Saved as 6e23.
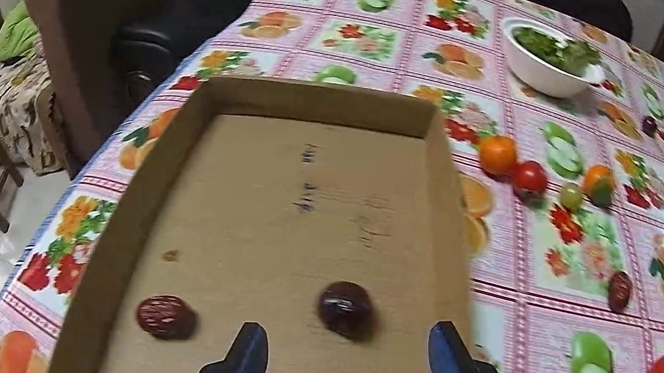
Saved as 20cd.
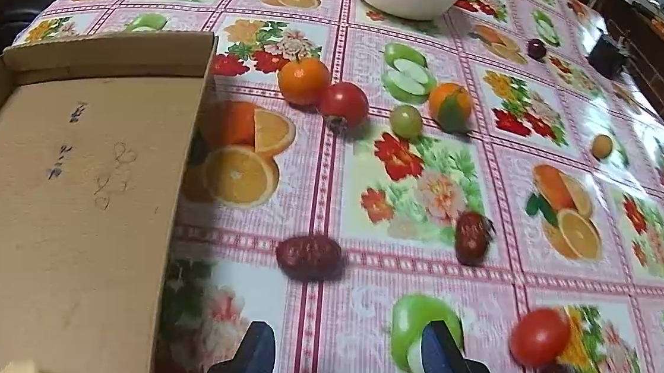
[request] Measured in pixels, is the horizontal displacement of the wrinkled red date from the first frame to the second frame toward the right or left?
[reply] Right.
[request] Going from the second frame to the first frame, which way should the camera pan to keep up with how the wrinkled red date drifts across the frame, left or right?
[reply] Left.
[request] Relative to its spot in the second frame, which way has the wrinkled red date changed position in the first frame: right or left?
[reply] Left.
